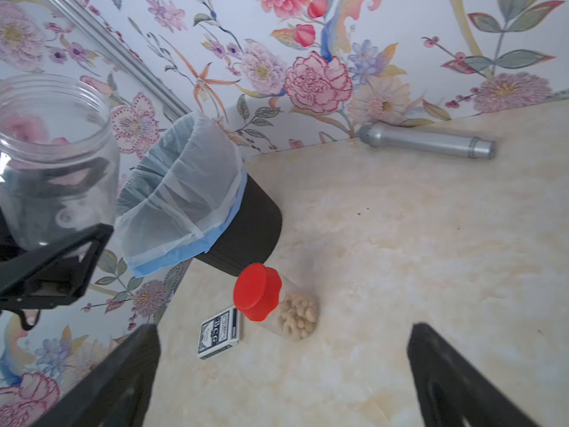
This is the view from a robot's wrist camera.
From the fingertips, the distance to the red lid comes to 12.3 in.
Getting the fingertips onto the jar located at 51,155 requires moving 6.2 in left, 0.7 in up and 4.6 in forward.
